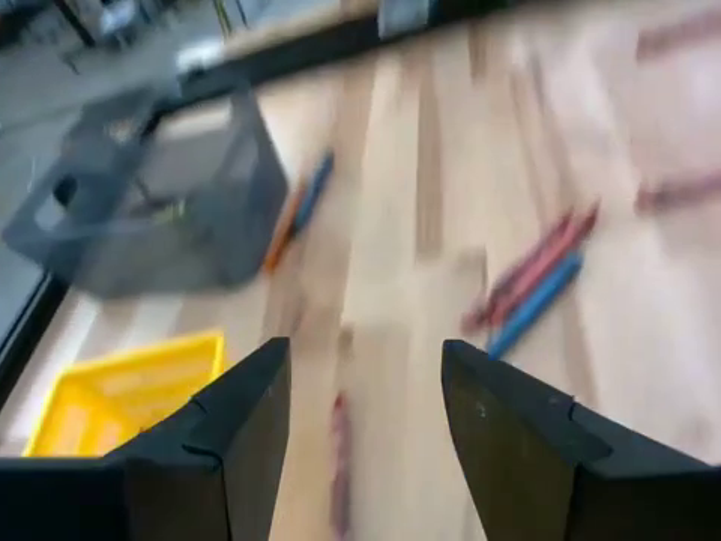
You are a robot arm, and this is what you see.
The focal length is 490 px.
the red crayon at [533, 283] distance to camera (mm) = 267
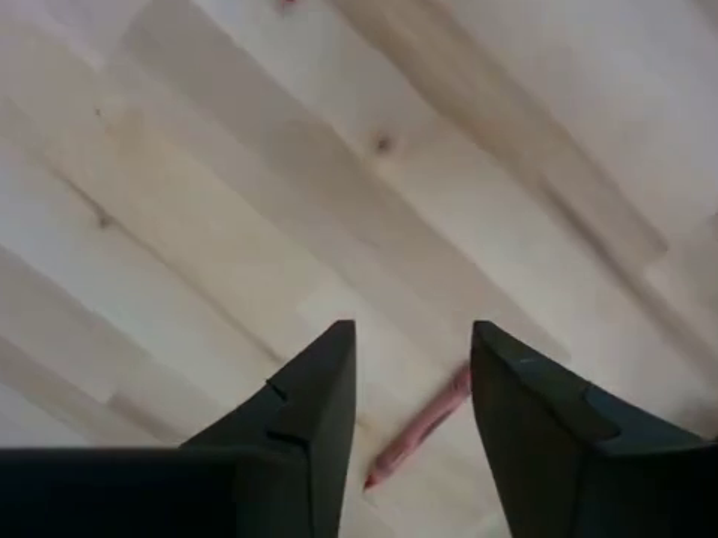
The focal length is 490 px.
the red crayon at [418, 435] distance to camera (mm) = 229
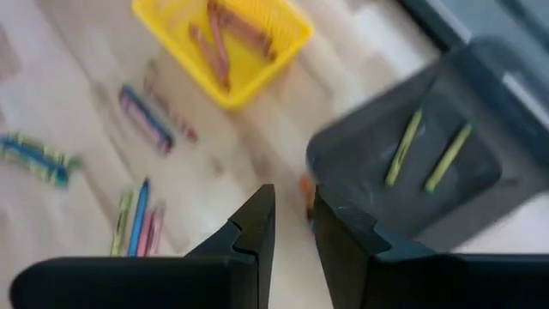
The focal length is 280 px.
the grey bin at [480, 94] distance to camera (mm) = 299
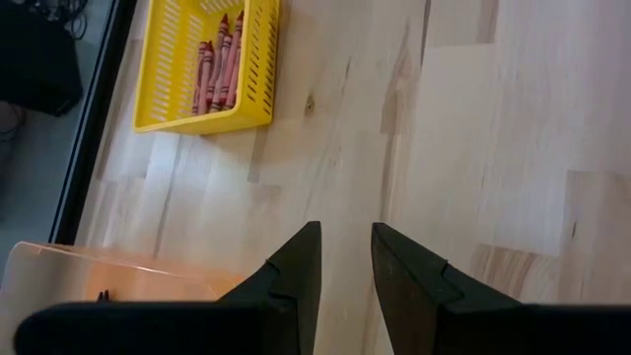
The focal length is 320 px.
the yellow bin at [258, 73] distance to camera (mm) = 246
